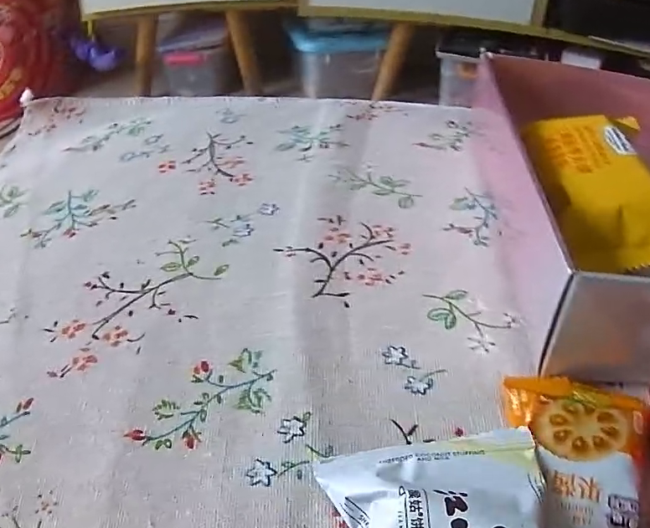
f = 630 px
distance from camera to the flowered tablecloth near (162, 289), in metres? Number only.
0.246
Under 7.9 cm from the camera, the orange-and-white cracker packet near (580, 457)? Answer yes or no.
no
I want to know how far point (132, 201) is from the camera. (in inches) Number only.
11.8
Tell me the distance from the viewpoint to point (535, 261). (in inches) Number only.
8.2
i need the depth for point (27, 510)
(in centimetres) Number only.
17.0
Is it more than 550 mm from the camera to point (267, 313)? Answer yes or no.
no
